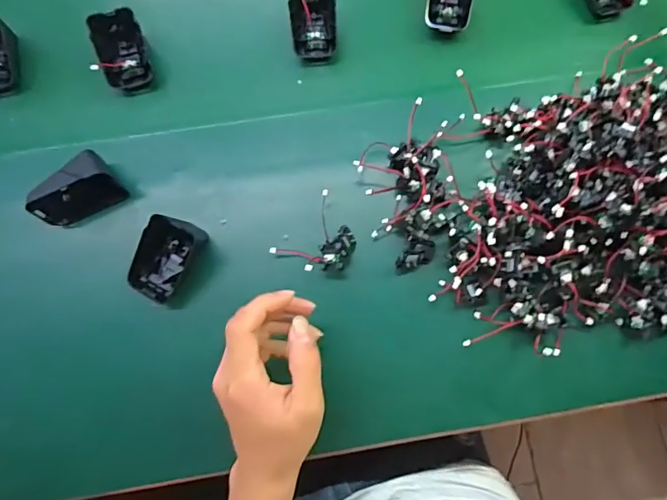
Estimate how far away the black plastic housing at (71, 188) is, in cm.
41.8
